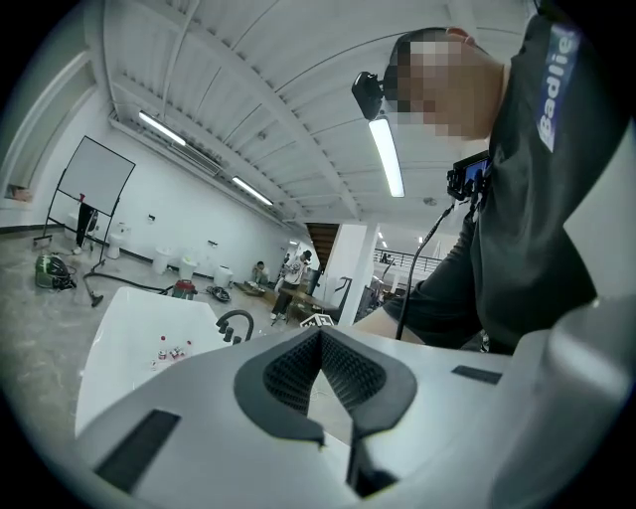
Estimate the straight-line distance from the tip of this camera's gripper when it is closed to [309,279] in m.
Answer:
4.739

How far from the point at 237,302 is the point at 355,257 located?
10.262 ft

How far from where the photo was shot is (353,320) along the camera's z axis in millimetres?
2958

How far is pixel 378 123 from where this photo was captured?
109.3cm

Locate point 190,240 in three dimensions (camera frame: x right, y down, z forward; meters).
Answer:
(-3.530, -0.378, 3.375)

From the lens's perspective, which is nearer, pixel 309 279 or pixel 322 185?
pixel 322 185

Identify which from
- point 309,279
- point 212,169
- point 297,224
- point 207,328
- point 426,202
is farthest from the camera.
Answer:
point 297,224

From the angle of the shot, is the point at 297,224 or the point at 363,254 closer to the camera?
the point at 363,254

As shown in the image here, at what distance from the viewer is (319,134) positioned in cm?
175.7

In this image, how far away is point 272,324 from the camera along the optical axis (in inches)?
104.33

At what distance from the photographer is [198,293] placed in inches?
101.60

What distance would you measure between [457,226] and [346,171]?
237.7cm

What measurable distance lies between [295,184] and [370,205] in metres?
1.755

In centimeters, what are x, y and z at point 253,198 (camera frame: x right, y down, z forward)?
(-213.1, -182.8, 454.1)

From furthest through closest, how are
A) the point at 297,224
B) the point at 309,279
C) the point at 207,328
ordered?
1. the point at 297,224
2. the point at 309,279
3. the point at 207,328

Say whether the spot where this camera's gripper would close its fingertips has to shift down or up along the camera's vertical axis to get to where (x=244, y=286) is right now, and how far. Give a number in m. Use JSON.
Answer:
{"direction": "down", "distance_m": 1.011}

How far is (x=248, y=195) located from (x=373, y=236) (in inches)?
156.37

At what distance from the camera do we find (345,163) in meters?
2.177

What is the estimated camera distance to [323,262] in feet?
18.545

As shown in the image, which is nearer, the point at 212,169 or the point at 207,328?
the point at 207,328

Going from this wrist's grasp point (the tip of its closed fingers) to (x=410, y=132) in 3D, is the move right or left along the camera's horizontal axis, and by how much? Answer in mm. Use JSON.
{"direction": "right", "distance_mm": 1045}

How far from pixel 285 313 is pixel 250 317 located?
2.879 m

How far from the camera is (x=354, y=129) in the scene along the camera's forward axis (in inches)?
60.12

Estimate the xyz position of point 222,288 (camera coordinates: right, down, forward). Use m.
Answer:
(-2.191, 0.796, 3.014)

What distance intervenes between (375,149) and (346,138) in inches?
16.34

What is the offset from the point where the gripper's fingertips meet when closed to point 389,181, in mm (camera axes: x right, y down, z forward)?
(943, -1035, 1696)

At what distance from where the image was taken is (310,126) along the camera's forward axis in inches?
65.33
